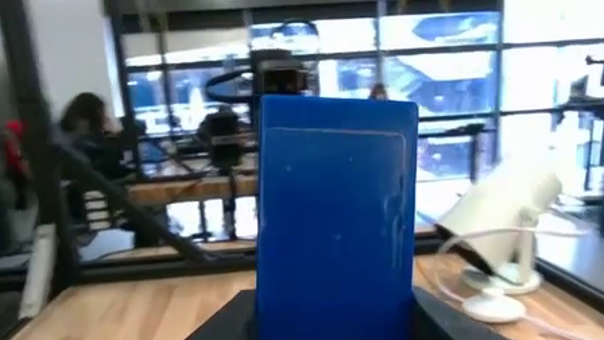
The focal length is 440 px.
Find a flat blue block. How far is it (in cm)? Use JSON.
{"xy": [337, 228], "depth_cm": 10.0}
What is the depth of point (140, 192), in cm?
169.6
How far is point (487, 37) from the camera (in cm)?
434.1
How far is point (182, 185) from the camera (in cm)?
172.0
